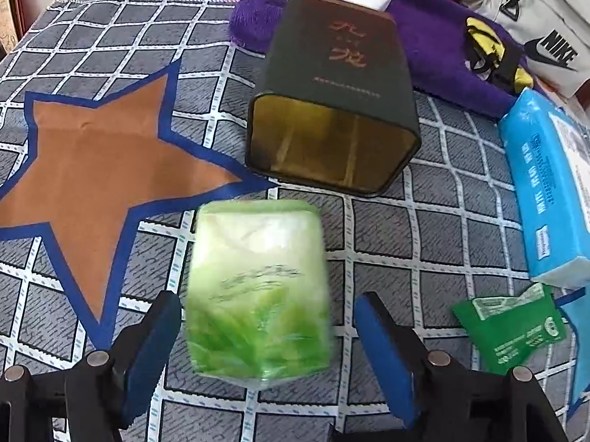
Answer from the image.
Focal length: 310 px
The horizontal direction the green sachet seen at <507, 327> must move in the image to reach the green tissue pack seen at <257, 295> is left.
In this photo, the way the green tissue pack must go, left or right, to reach the purple cloth seen at <431, 23> is right.
In terms of distance from the viewer, the green tissue pack is, compared with the purple cloth seen at <431, 23>, closer.
Pushing the purple cloth seen at <431, 23> to the green sachet moves it, in depth from the camera, closer
